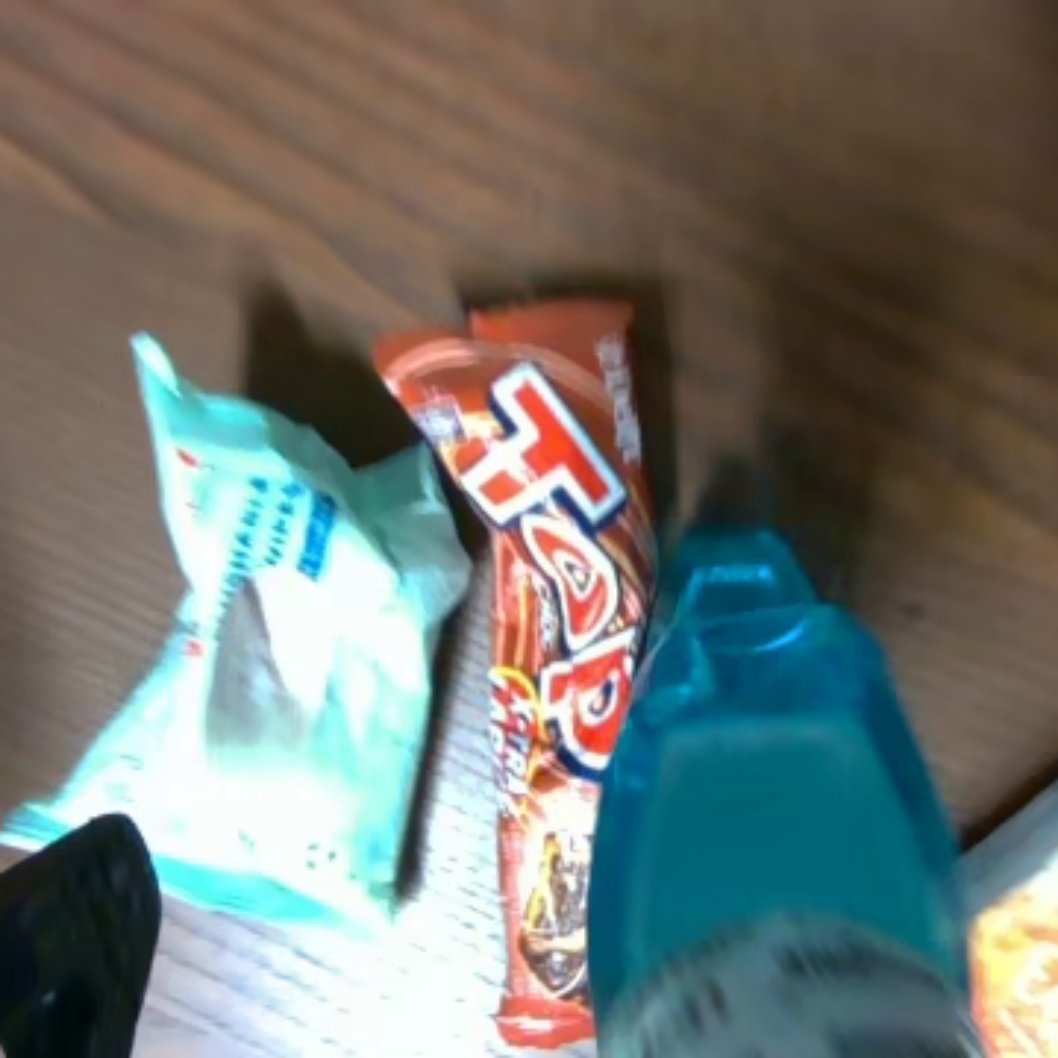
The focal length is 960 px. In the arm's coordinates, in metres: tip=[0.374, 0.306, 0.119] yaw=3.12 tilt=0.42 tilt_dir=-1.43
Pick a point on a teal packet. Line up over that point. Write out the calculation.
Teal packet: pixel (257, 750)
Spot straight below the gripper: (641, 693)
Error right in the image ≈ -0.078 m
Error up in the image ≈ -0.013 m
Image right, in the arm's axes = (cos(yaw), sin(yaw)) = (cos(3.12), sin(3.12)) = (-1.000, 0.022)
Image up, in the arm's axes = (-sin(yaw), cos(yaw)) = (-0.022, -1.000)
Move = error right × image right + error up × image up = -0.078 × (-1.000, 0.022) + (-0.013) × (-0.022, -1.000) = (0.078, 0.011) m
Goal = tip + move = (0.374, 0.306) + (0.078, 0.011) = (0.452, 0.317) m
Length of the move = √(0.078² + 0.011²) = 0.079 m
Lined up to begin with (within 0.02 m)? 0.079 ≥ 0.02, so no
